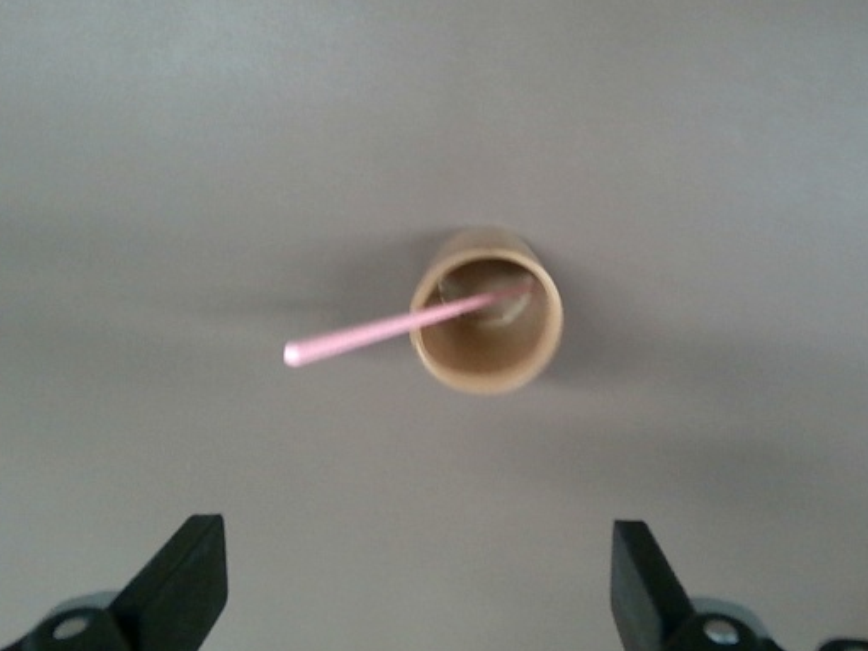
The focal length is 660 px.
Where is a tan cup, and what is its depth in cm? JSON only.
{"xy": [484, 352], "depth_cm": 41.4}
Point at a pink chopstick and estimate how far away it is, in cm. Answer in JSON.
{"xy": [330, 344], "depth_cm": 28.6}
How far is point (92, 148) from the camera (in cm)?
46.4
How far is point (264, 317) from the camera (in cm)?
48.5
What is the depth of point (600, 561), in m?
0.520
